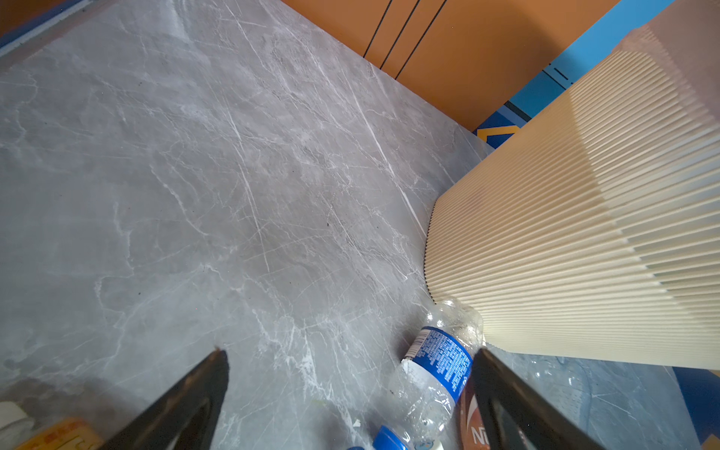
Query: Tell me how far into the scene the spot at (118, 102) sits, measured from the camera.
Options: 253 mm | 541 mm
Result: 253 mm
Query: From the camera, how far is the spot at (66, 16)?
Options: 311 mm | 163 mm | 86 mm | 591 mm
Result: 311 mm
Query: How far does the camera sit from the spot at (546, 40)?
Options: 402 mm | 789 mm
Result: 402 mm
